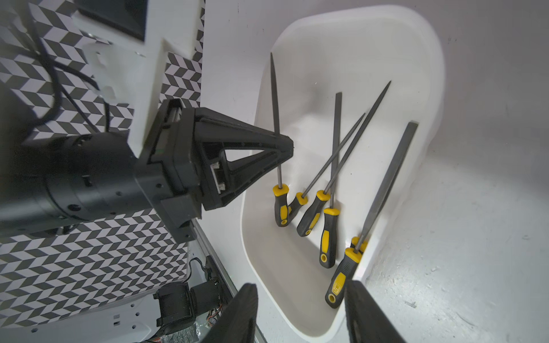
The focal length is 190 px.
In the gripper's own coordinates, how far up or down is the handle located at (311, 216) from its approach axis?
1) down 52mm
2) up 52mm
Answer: 1
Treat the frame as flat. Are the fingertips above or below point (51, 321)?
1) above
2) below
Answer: 1
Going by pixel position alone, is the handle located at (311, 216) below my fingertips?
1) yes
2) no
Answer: 2
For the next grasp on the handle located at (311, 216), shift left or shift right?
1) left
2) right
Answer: 2
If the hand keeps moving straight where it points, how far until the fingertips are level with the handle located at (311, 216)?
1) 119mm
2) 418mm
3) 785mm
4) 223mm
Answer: 1
